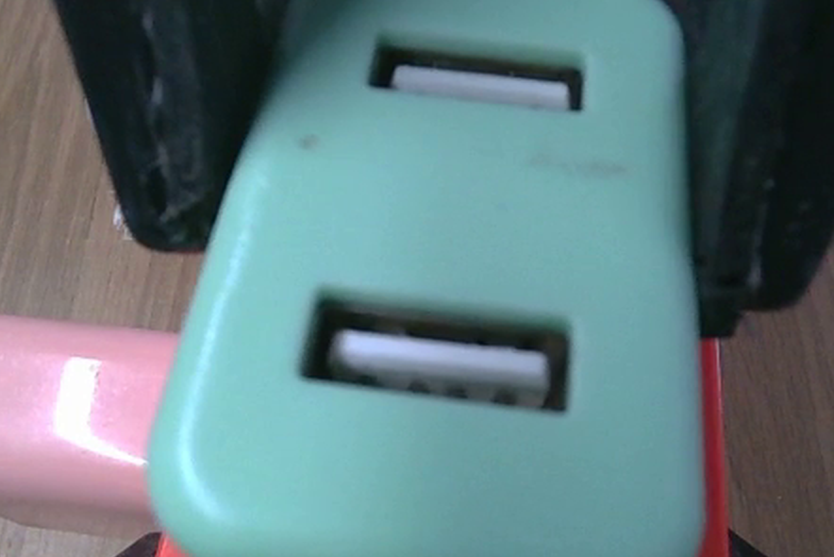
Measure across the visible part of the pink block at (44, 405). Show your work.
Physical size ≈ 3.0 cm
Edges: (31, 525), (54, 322)
Size in the image = √((54 − 31)² + (525 − 322)²) = 204 px
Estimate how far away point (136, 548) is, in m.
0.09
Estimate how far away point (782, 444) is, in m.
0.17
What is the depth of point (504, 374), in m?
0.04
